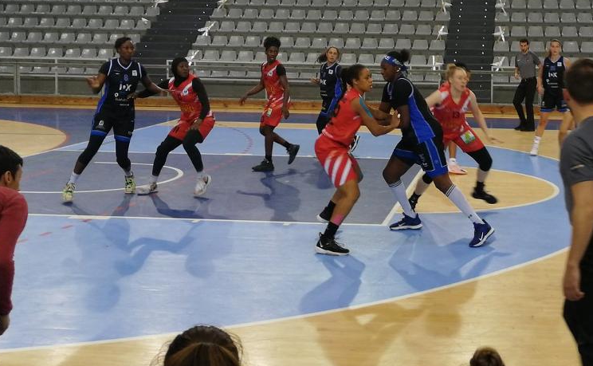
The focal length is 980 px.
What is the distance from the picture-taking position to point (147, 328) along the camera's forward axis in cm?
685

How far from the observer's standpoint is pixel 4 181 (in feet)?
14.8

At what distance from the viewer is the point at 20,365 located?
20.0 ft

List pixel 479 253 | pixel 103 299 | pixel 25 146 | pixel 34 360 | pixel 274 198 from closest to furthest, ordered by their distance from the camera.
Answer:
pixel 34 360 → pixel 103 299 → pixel 479 253 → pixel 274 198 → pixel 25 146

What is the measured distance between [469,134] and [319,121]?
11.8 ft

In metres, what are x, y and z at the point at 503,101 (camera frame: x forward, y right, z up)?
(23.89, 5.04, 1.98)

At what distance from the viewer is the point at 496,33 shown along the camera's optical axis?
84.2 ft

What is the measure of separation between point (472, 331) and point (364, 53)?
18796 millimetres

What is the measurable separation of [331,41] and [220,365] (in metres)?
23.8

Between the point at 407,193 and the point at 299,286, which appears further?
the point at 407,193

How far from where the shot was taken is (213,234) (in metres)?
10.0

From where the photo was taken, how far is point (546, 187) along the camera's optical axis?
13017mm

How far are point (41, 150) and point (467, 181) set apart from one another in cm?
709

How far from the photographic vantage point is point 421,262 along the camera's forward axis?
8.87m

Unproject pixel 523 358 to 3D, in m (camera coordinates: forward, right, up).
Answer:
(6.18, 1.44, -1.11)

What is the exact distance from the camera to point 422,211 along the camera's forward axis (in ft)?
37.3

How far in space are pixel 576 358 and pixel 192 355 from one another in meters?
4.35

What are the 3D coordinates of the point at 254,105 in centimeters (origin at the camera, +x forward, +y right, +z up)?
(2478, -105, 194)

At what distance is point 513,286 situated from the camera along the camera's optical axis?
8.02 meters

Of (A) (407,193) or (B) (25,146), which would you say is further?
(B) (25,146)

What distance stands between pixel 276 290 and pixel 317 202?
4046 millimetres

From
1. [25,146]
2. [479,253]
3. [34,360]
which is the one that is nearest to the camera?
[34,360]

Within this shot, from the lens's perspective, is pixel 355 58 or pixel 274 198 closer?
pixel 274 198
